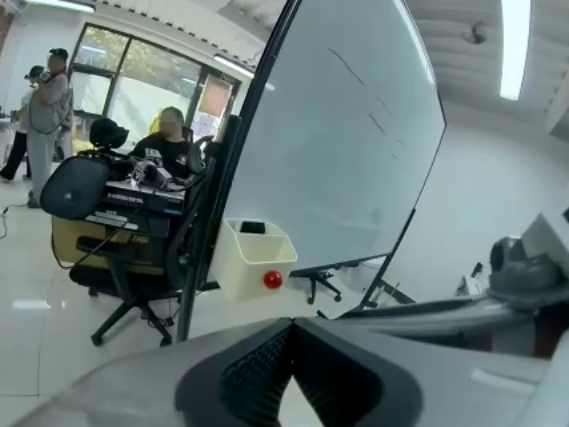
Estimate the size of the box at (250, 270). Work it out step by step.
True size ≈ 14.9 cm
Opposite edges: (242, 300), (264, 222)
Size in pixels = √((264 - 242)² + (300 - 222)²) = 81 px
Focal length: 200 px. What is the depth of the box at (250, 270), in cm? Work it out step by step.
Distance from the camera = focal length × true size / size in pixels = 200 × 14.9 / 81 = 36.8 cm
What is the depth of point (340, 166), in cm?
46.8
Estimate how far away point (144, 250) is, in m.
0.717
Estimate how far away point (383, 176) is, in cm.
63.0
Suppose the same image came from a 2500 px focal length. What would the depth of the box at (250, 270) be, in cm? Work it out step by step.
Distance from the camera = focal length × true size / size in pixels = 2500 × 14.9 / 81 = 459.9 cm
